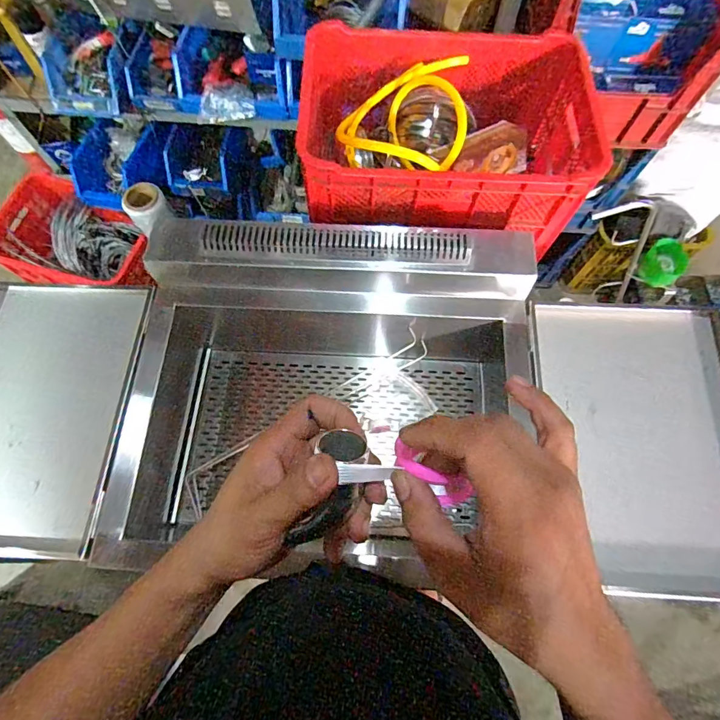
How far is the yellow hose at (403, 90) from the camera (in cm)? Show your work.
Endpoints: (336, 129), (467, 128)
True span ~ 24.5 cm
Span in the image = sqrt((467 - 336)**2 + (129 - 128)**2) = 131 px
Focal length ~ 420 px
Distance = focal length * true span / span in the image = 420 * 24.5 / 131 = 78.5 cm
